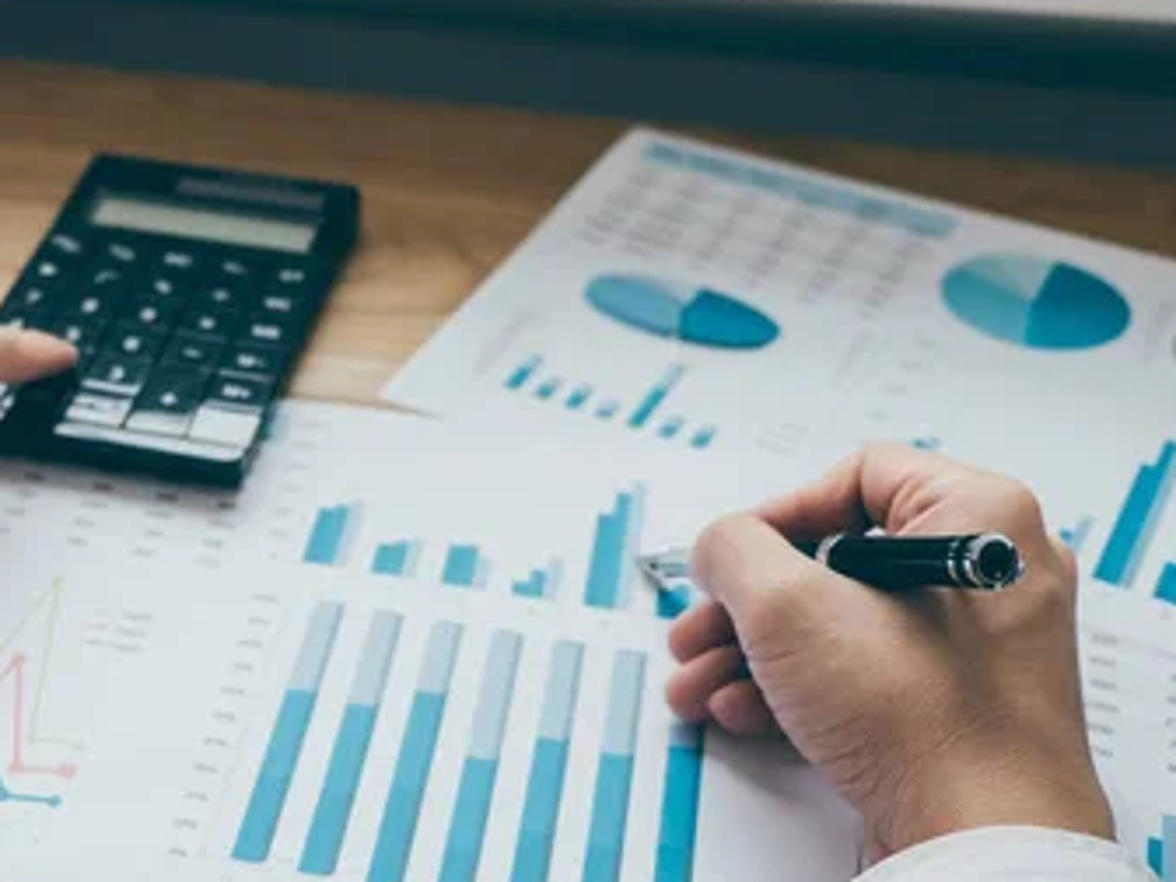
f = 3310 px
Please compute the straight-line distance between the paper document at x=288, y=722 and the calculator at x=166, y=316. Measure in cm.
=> 17.3
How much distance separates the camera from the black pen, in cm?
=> 83.7
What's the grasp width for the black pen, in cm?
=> 1.4
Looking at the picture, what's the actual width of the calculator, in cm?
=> 9.1
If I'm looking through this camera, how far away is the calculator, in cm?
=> 98.3
